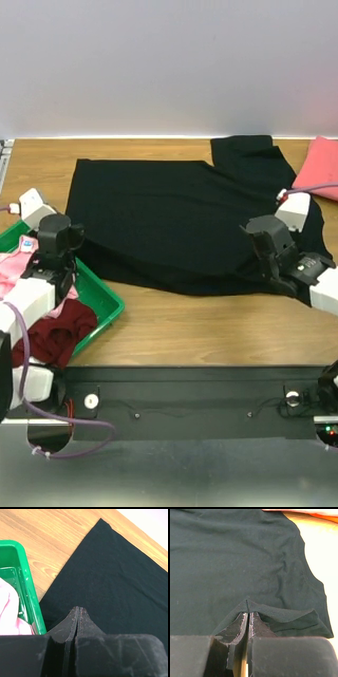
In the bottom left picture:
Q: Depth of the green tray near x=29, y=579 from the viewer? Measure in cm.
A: Along the camera's viewing axis, the green tray near x=29, y=579 is 20.2 centimetres out.
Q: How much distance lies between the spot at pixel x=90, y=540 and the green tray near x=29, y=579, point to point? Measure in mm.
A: As the crow flies, the spot at pixel x=90, y=540 to the green tray near x=29, y=579 is 210 millimetres.
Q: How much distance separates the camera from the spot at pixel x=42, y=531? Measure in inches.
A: Relative to the camera, the spot at pixel x=42, y=531 sits at a depth of 12.1 inches.
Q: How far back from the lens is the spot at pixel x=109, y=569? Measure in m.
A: Along the camera's viewing axis, the spot at pixel x=109, y=569 is 0.345 metres out.
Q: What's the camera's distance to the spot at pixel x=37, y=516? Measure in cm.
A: The spot at pixel x=37, y=516 is at a depth of 31.4 centimetres.
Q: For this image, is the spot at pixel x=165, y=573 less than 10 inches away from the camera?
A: No.
